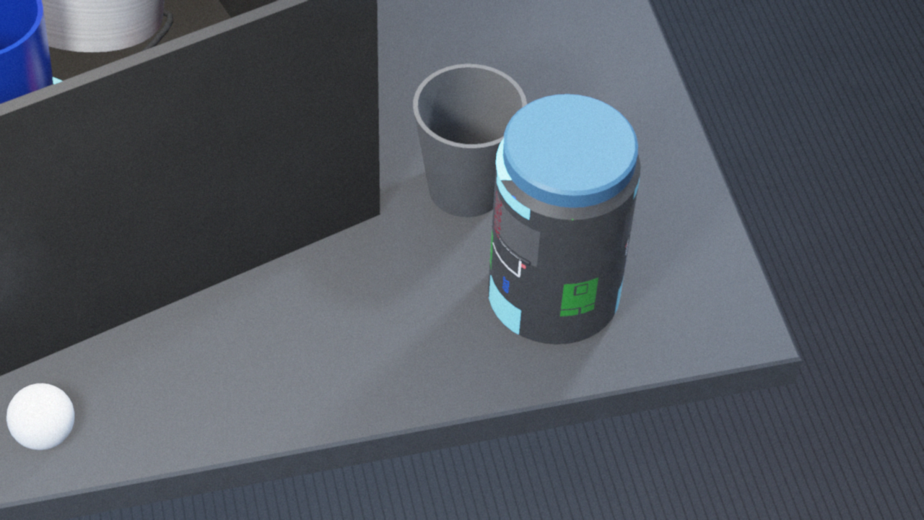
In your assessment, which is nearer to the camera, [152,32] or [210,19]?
[152,32]

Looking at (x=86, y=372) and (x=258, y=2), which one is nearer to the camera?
(x=86, y=372)

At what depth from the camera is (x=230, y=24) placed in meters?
1.003

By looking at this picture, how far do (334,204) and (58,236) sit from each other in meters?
0.197

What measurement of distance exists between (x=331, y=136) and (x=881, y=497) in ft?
3.734

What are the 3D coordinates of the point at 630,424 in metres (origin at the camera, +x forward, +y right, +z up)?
(2.093, 0.199, -0.193)

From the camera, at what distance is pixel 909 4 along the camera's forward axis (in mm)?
2542

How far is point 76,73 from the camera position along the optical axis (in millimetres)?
1273

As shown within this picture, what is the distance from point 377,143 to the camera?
1.147m

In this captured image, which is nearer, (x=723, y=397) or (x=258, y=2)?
(x=258, y=2)

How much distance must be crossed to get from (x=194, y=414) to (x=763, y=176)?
137.0cm

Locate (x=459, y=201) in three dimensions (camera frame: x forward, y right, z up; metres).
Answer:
(1.189, -0.002, 0.039)

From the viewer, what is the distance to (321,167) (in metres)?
1.134

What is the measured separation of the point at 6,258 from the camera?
1.041m

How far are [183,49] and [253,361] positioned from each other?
0.228 meters

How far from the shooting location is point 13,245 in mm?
1035

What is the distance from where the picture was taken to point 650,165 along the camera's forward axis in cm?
123.9

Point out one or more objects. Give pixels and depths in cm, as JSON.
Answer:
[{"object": "jar", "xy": [562, 218], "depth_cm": 103.6}, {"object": "ball", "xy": [40, 417], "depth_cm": 105.6}]
